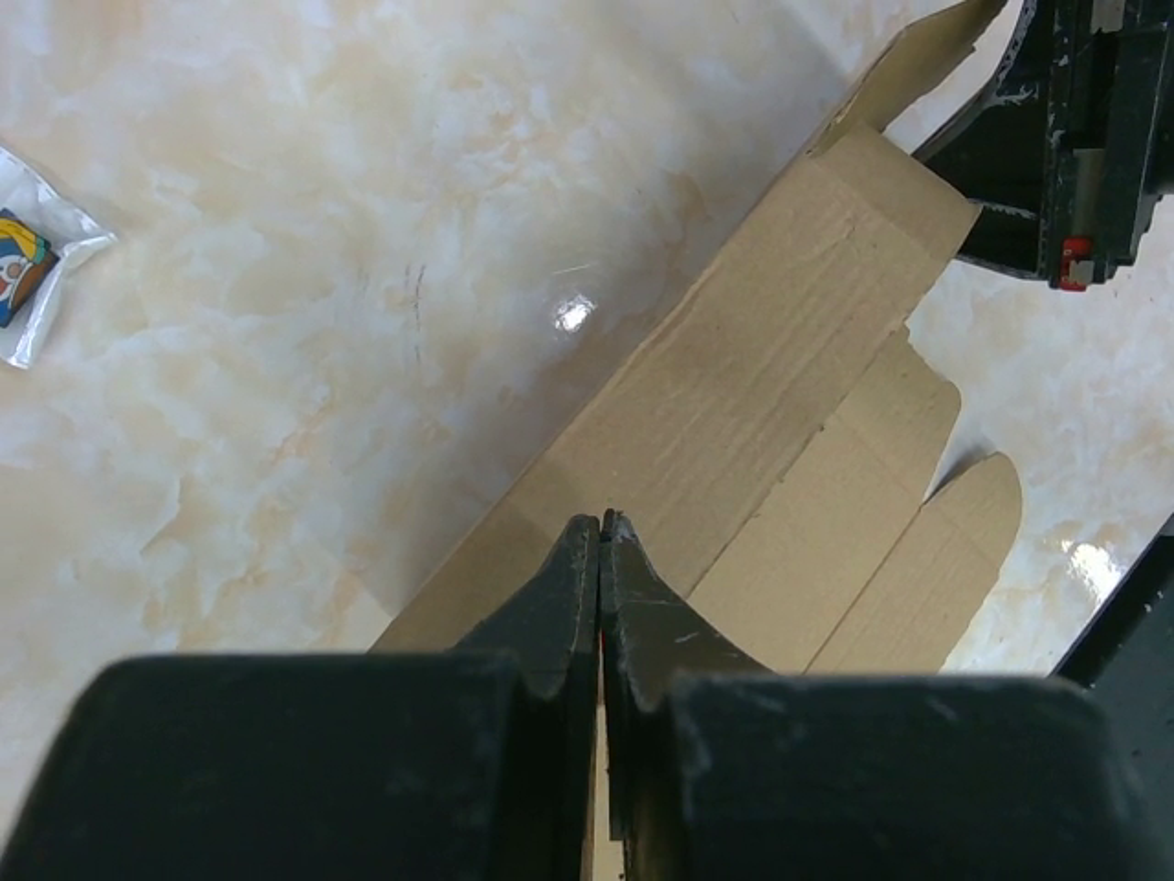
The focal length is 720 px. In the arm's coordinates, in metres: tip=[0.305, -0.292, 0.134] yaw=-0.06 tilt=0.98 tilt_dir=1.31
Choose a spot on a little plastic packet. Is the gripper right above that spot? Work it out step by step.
Little plastic packet: at (46, 234)
Spot straight below the gripper: (512, 517)
Error right in the picture ≈ -0.141 m
Error up in the picture ≈ 0.084 m
Picture right, in the arm's axes = (cos(yaw), sin(yaw)) = (cos(-0.06), sin(-0.06)) = (0.998, -0.060)
Picture up, in the arm's axes = (-sin(yaw), cos(yaw)) = (0.060, 0.998)
Move = error right × picture right + error up × picture up = -0.141 × (0.998, -0.060) + 0.084 × (0.060, 0.998) = (-0.136, 0.092) m
New position = tip + move = (0.305, -0.292) + (-0.136, 0.092) = (0.169, -0.200) m
Length of the move = √((-0.136)² + 0.092²) = 0.164 m
Lined up (within 0.02 m)? 0.164 ≥ 0.02, so no
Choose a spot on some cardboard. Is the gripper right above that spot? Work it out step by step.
Cardboard: at (784, 344)
Spot straight below the gripper: (512, 517)
Error right in the picture ≈ 0.054 m
Error up in the picture ≈ 0.046 m
Picture right, in the arm's axes = (cos(yaw), sin(yaw)) = (cos(-0.06), sin(-0.06)) = (0.998, -0.060)
Picture up, in the arm's axes = (-sin(yaw), cos(yaw)) = (0.060, 0.998)
Move = error right × picture right + error up × picture up = 0.054 × (0.998, -0.060) + 0.046 × (0.060, 0.998) = (0.057, 0.043) m
New position = tip + move = (0.305, -0.292) + (0.057, 0.043) = (0.362, -0.249) m
Length of the move = √(0.057² + 0.043²) = 0.071 m
Lined up (within 0.02 m)? 0.071 ≥ 0.02, so no
